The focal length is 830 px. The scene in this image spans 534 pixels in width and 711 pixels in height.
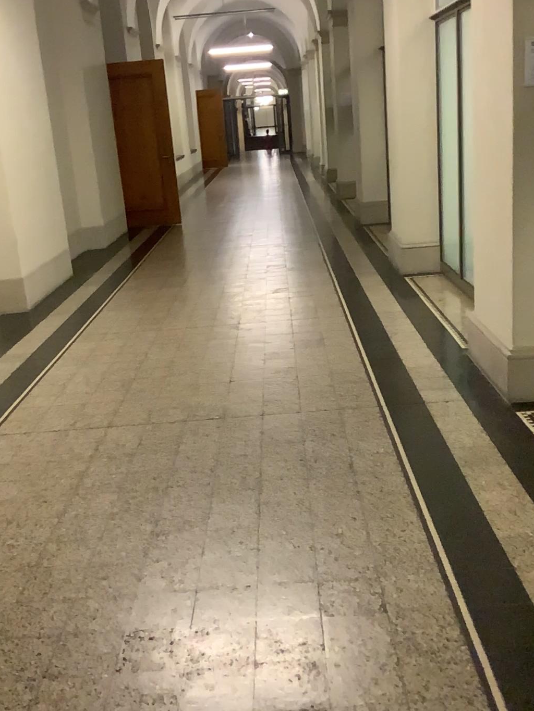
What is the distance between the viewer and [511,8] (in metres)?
3.73

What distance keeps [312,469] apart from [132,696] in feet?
4.97

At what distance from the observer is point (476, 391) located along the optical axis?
4.39m

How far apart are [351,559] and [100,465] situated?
1.42 m

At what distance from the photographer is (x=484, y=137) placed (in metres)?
4.28

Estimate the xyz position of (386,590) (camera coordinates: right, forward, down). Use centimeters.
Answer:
(38, 268, 75)

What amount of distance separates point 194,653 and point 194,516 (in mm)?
861

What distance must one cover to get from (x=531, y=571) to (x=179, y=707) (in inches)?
47.6

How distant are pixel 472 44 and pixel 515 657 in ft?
10.7

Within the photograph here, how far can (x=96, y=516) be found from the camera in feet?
10.9

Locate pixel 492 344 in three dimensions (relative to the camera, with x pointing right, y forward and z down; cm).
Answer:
(119, 438, -6)

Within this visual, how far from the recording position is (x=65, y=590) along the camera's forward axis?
9.25 feet

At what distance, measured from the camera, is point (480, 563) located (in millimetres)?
2775

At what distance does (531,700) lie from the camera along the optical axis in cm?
214

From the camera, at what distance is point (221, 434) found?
13.5 feet

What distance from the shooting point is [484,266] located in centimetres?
446

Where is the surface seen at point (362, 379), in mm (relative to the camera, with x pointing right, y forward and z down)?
(547, 4746, 138)
